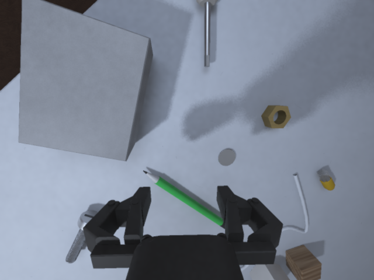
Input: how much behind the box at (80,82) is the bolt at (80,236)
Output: 2.8 inches
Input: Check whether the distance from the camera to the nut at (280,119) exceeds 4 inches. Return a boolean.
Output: True
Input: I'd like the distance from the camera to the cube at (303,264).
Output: 9.6 inches
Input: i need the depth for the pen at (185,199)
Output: 7.8 inches
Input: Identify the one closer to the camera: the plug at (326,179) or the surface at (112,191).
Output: The surface at (112,191)
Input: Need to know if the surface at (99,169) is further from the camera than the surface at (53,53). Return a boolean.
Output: True
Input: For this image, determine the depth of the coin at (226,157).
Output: 7.8 inches
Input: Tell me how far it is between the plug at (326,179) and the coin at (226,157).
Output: 6.0 inches
